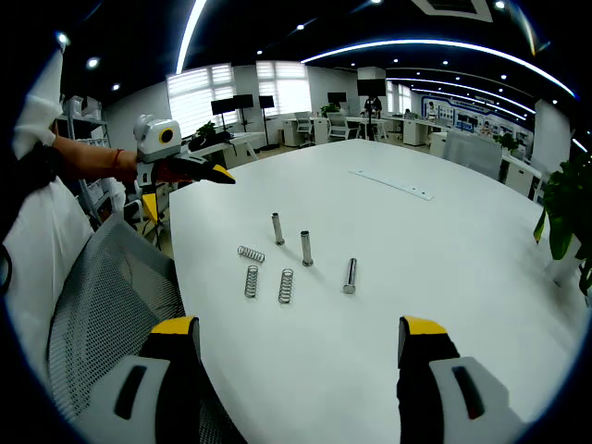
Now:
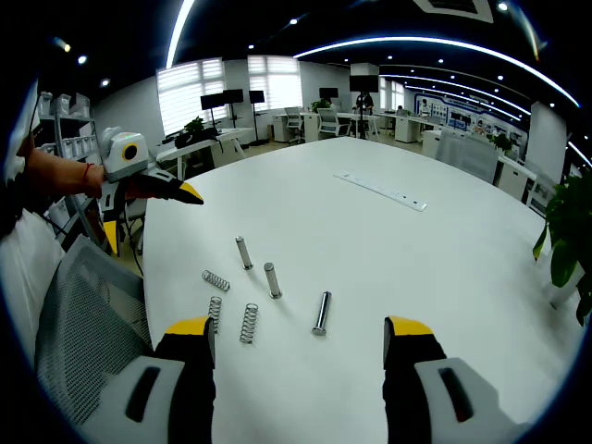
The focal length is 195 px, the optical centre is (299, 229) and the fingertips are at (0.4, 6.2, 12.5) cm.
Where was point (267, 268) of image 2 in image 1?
[303, 235]
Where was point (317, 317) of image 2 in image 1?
[346, 279]
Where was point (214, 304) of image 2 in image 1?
[251, 274]
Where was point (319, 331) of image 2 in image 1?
[349, 288]
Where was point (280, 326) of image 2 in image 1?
[313, 288]
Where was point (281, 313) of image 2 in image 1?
[313, 277]
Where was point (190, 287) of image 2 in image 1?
[225, 261]
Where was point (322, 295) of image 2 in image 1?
[349, 261]
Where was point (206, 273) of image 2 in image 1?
[241, 248]
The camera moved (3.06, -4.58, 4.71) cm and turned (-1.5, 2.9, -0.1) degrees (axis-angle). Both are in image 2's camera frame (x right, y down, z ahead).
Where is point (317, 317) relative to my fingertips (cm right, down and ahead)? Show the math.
In image 1: (346, 279)
Lens distortion: too large to triangulate
Estimated depth ≈ 22.2 cm
Right of the camera ≈ 2.2 cm
Down from the camera ≈ 10.9 cm
Offset = (right, down, depth) − fingertips = (2.2, 10.9, 22.2) − (0.4, 6.2, 12.5) = (1.8, 4.7, 9.7) cm
Between the fingers? no
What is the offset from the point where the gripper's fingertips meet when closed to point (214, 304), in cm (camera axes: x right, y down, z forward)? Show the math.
In image 1: (251, 274)
Lens distortion: too large to triangulate
Estimated depth ≈ 24.5 cm
Right of the camera ≈ -12.2 cm
Down from the camera ≈ 10.8 cm
Offset = (right, down, depth) − fingertips = (-12.2, 10.8, 24.5) − (0.4, 6.2, 12.5) = (-12.6, 4.6, 12.0) cm
Between the fingers? no
